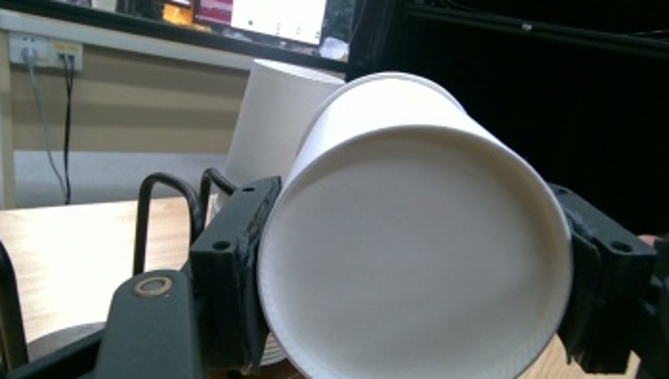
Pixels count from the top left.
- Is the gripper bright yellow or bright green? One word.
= Black
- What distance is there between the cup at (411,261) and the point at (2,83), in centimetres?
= 150.9
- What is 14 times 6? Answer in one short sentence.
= 14 times 6 is 84.
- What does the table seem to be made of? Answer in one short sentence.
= It seems to be made of light wood.
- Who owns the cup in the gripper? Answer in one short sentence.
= The photo can't show who owns it.
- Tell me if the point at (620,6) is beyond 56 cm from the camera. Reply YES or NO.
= YES.
